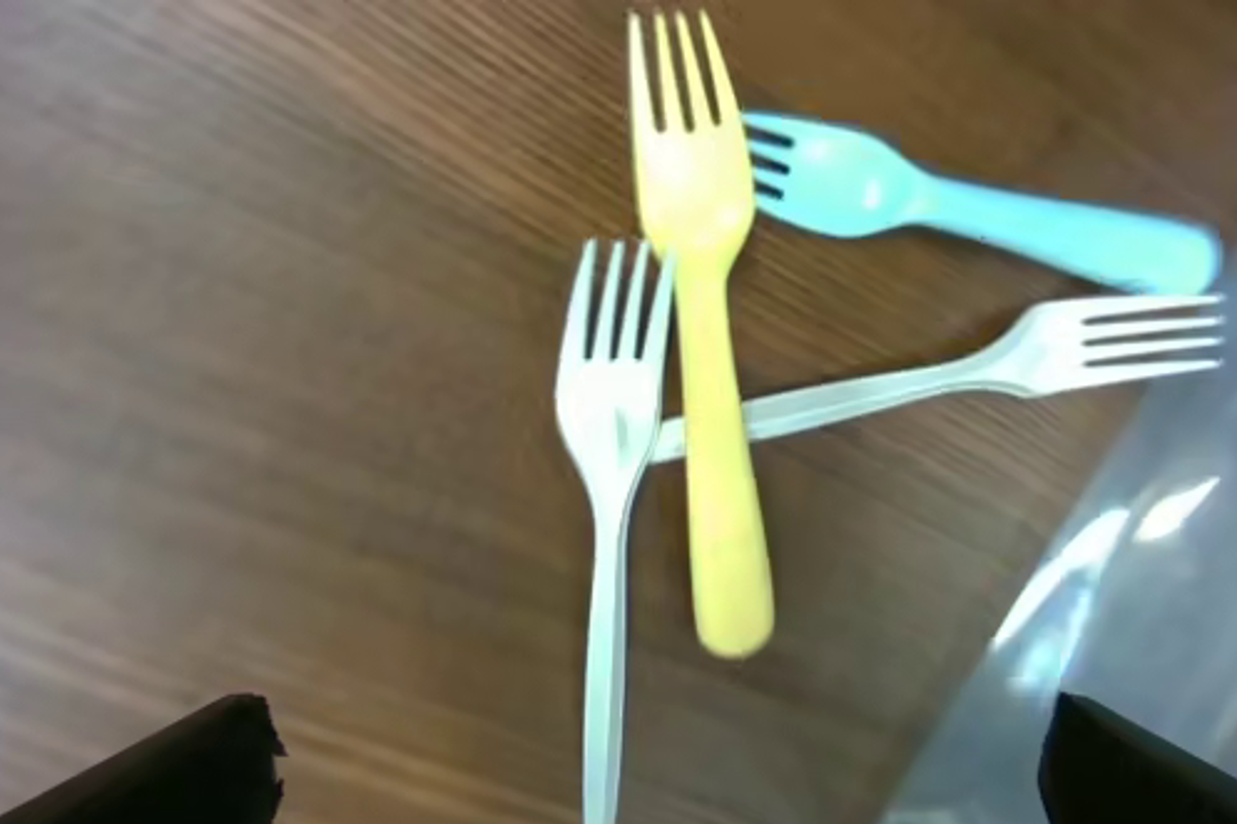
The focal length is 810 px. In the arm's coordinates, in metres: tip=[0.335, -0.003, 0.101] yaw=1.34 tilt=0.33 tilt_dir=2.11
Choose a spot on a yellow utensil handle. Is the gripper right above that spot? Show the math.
Yellow utensil handle: at (730, 576)
Going straight down, the gripper lands at: (549, 481)
Offset right in the image ≈ 0.046 m
Offset up in the image ≈ -0.025 m
Image right, in the arm's axes = (cos(yaw), sin(yaw)) = (cos(1.34), sin(1.34)) = (0.229, 0.973)
Image up, in the arm's axes = (-sin(yaw), cos(yaw)) = (-0.973, 0.229)
Move = offset right · image right + offset up · image up = 0.046 · (0.229, 0.973) + (-0.025) · (-0.973, 0.229) = (0.035, 0.039) m
New position = tip + move = (0.335, -0.003) + (0.035, 0.039) = (0.370, 0.036) m
Length of the move = √(0.035² + 0.039²) = 0.052 m
Lined up (within 0.02 m)? 0.052 ≥ 0.02, so no
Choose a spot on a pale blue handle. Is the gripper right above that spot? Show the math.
Pale blue handle: at (1146, 252)
Going straight down, the gripper lands at: (549, 481)
Offset right in the image ≈ 0.165 m
Offset up in the image ≈ 0.058 m
Image right, in the arm's axes = (cos(yaw), sin(yaw)) = (cos(1.34), sin(1.34)) = (0.229, 0.973)
Image up, in the arm's axes = (-sin(yaw), cos(yaw)) = (-0.973, 0.229)
Move = offset right · image right + offset up · image up = 0.165 · (0.229, 0.973) + 0.058 · (-0.973, 0.229) = (-0.019, 0.174) m
New position = tip + move = (0.335, -0.003) + (-0.019, 0.174) = (0.316, 0.171) m
Length of the move = √((-0.019)² + 0.174²) = 0.175 m
Lined up (within 0.02 m)? 0.175 ≥ 0.02, so no
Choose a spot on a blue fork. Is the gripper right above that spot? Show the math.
Blue fork: at (842, 185)
Going straight down, the gripper lands at: (549, 481)
Offset right in the image ≈ 0.073 m
Offset up in the image ≈ 0.074 m
Image right, in the arm's axes = (cos(yaw), sin(yaw)) = (cos(1.34), sin(1.34)) = (0.229, 0.973)
Image up, in the arm's axes = (-sin(yaw), cos(yaw)) = (-0.973, 0.229)
Move = offset right · image right + offset up · image up = 0.073 · (0.229, 0.973) + 0.074 · (-0.973, 0.229) = (-0.055, 0.088) m
New position = tip + move = (0.335, -0.003) + (-0.055, 0.088) = (0.280, 0.085) m
Length of the move = √((-0.055)² + 0.088²) = 0.104 m
Lined up (within 0.02 m)? 0.104 ≥ 0.02, so no
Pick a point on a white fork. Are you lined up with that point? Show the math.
White fork: at (1051, 357)
Going straight down, the gripper lands at: (549, 481)
Offset right in the image ≈ 0.141 m
Offset up in the image ≈ 0.030 m
Image right, in the arm's axes = (cos(yaw), sin(yaw)) = (cos(1.34), sin(1.34)) = (0.229, 0.973)
Image up, in the arm's axes = (-sin(yaw), cos(yaw)) = (-0.973, 0.229)
Move = offset right · image right + offset up · image up = 0.141 · (0.229, 0.973) + 0.030 · (-0.973, 0.229) = (0.003, 0.144) m
New position = tip + move = (0.335, -0.003) + (0.003, 0.144) = (0.338, 0.141) m
Length of the move = √(0.003² + 0.144²) = 0.144 m
Lined up (within 0.02 m)? 0.144 ≥ 0.02, so no
